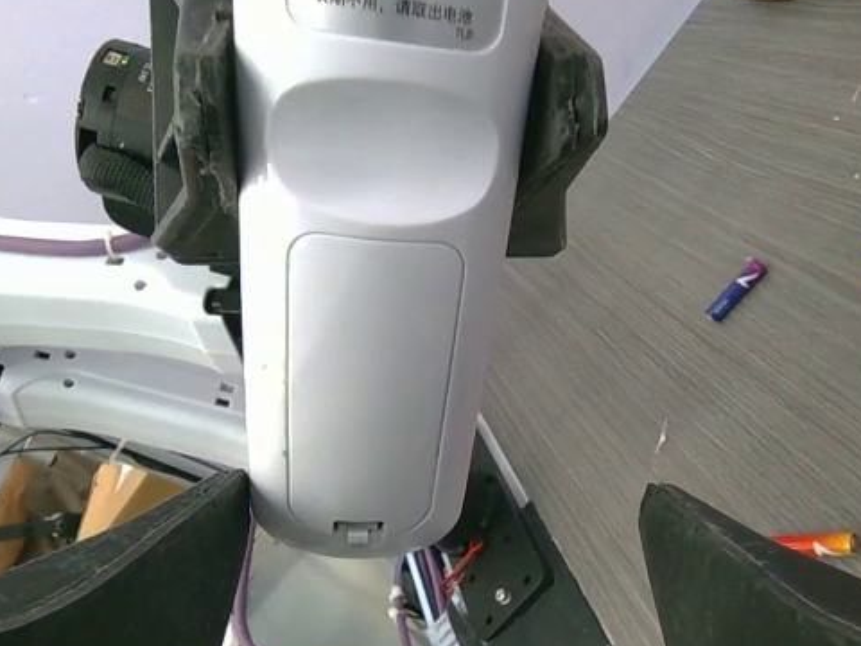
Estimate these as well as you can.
[request] How far is the battery cover at [372, 374] laterally from where the fingertips are in inches? Leave out the unit. Positive means right.
[reply] -0.4
